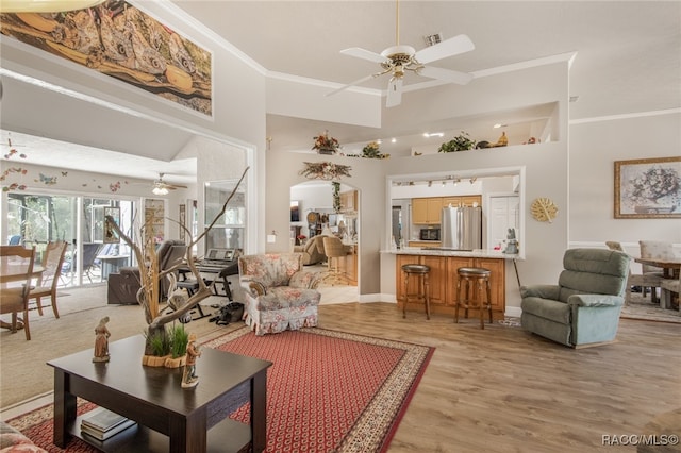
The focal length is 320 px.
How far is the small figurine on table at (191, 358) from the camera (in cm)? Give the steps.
Edges: (192, 334), (189, 388)
Actual size: about 28.4 cm
Apparent size = sqrt((192 - 189)^2 + (388 - 334)^2) = 54 px
Depth = focal length * actual size / apparent size = 320 * 28.4 / 54 = 168.3 cm
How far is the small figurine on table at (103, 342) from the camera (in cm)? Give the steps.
Edges: (103, 317), (101, 362)
Actual size: about 27.6 cm
Apparent size = sqrt((103 - 101)^2 + (362 - 317)^2) = 45 px
Depth = focal length * actual size / apparent size = 320 * 27.6 / 45 = 196.3 cm
